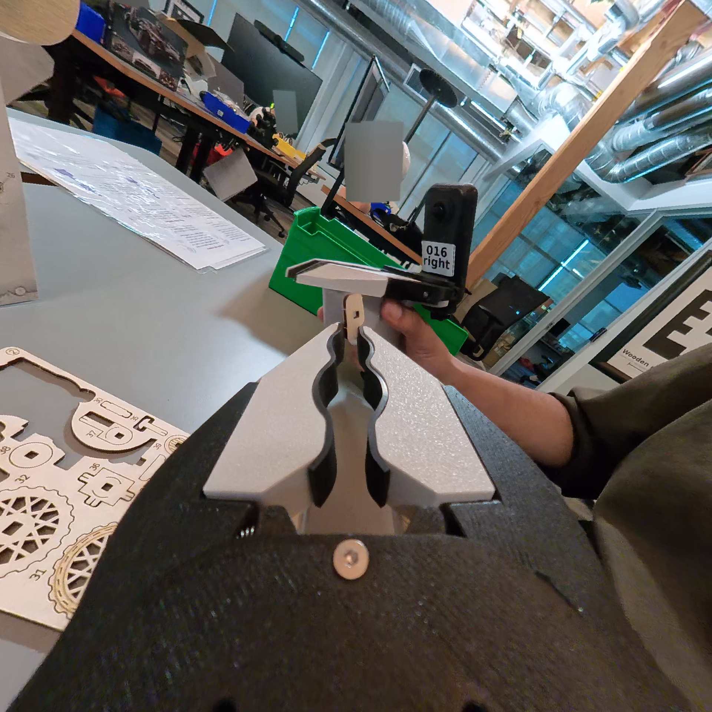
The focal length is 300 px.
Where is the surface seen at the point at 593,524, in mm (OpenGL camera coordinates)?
(226, -161, -285)

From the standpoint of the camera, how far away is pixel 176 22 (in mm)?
1722

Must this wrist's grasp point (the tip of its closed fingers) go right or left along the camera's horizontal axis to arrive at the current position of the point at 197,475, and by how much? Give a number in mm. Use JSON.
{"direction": "left", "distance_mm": 36}

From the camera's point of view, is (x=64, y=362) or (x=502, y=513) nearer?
(x=502, y=513)

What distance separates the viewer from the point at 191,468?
0.227ft

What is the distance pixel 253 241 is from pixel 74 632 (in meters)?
0.535

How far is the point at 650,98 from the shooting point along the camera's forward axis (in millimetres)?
2117

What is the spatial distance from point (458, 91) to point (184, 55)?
4.654 metres

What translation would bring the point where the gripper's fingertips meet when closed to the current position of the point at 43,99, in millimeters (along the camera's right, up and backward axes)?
(-2022, 1650, -1783)

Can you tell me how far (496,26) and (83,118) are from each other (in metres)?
4.243

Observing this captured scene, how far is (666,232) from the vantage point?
339.4cm

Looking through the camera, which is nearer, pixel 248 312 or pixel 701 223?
pixel 248 312

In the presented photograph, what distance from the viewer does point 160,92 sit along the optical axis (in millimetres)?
1629

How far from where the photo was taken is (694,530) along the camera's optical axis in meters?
0.220

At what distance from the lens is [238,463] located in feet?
0.231

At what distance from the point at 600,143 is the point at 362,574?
4.378 metres

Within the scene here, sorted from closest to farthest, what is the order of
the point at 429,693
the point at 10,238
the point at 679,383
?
1. the point at 429,693
2. the point at 10,238
3. the point at 679,383

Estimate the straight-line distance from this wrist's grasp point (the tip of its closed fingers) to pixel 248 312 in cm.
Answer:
21.3

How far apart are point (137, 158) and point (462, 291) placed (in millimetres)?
574

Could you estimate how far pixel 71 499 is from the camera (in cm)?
12.6

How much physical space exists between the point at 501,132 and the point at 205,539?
6375 mm

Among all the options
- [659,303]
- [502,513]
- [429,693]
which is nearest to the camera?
[429,693]

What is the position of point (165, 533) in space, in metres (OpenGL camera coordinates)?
(-0.037, -0.034, -0.057)

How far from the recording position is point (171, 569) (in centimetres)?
5.2

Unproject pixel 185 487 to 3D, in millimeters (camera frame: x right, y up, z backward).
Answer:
(-37, -29, -65)

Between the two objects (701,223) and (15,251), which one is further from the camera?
(701,223)

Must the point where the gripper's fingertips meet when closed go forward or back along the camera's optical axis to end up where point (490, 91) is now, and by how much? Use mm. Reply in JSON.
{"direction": "forward", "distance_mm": 3842}
